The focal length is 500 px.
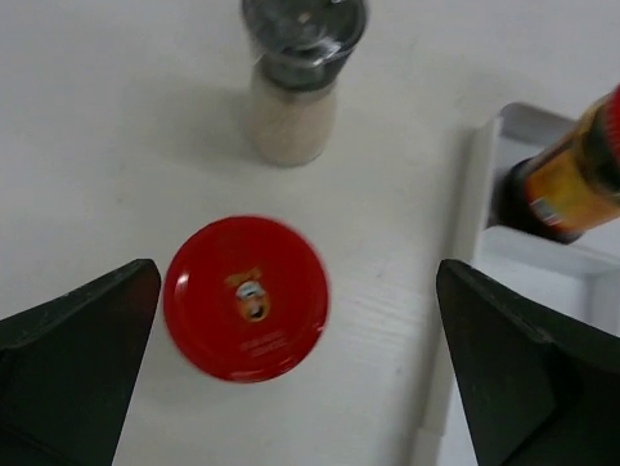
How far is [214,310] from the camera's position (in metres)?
0.194

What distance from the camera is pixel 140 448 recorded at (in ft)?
0.982

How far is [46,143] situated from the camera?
0.343 meters

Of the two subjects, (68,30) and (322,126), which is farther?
(68,30)

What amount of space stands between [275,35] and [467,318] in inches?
6.57

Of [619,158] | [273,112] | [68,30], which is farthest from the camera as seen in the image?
[68,30]

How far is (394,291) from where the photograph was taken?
340 mm

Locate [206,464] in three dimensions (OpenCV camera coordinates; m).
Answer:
(-0.061, 0.137, 0.301)

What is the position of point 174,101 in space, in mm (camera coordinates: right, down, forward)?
(-99, -96, 361)

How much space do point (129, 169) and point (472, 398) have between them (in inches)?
11.40

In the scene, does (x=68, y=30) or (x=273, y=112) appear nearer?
(x=273, y=112)

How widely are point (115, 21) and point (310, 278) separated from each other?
0.944 ft

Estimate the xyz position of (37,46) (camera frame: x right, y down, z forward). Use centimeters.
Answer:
(-20.0, -13.7, 36.2)

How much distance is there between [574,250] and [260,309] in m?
0.228

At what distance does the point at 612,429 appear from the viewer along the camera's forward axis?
0.064 m

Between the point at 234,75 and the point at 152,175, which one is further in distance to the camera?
the point at 234,75

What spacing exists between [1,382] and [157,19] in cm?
36.1

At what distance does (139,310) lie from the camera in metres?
0.135

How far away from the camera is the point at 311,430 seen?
1.023 feet

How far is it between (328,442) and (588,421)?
26.3 centimetres

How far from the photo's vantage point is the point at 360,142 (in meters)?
0.368

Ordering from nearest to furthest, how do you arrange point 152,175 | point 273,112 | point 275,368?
point 275,368 < point 273,112 < point 152,175

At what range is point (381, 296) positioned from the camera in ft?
1.110
